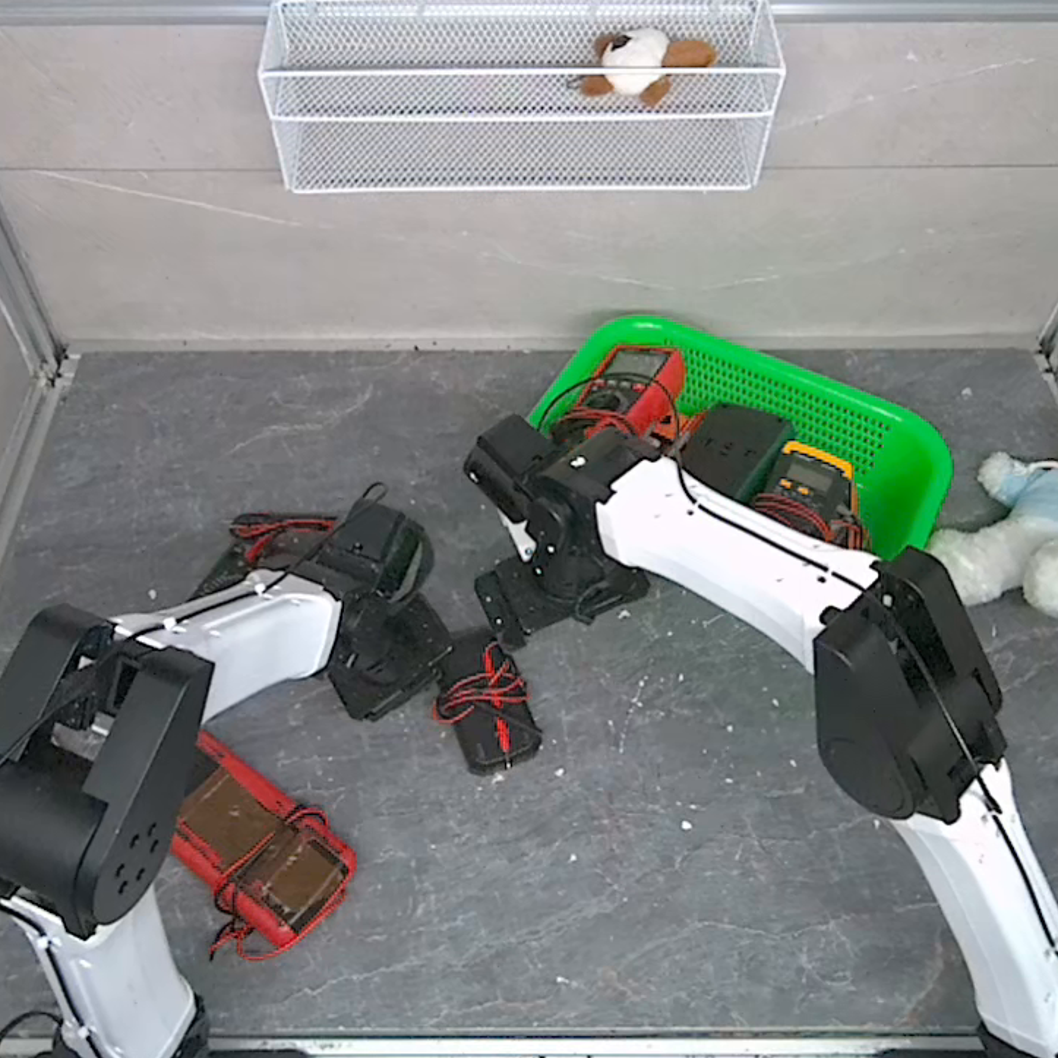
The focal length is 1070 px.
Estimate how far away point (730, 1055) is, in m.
0.783
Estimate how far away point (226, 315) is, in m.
1.232
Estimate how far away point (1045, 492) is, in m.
1.026
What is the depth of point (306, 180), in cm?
96.8
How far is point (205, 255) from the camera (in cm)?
116.1
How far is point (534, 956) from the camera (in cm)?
81.8
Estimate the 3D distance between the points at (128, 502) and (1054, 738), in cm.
90.2
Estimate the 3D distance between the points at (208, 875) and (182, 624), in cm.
35.9
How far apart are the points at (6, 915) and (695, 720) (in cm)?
59.9
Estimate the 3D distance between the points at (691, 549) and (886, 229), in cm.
64.7
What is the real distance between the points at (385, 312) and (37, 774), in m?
0.796
